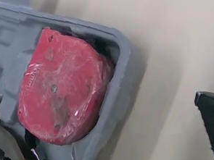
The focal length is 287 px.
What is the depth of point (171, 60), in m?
0.14
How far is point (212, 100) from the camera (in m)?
0.09
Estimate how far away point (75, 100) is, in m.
0.14
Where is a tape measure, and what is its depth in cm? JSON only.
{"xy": [61, 82], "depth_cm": 14.9}
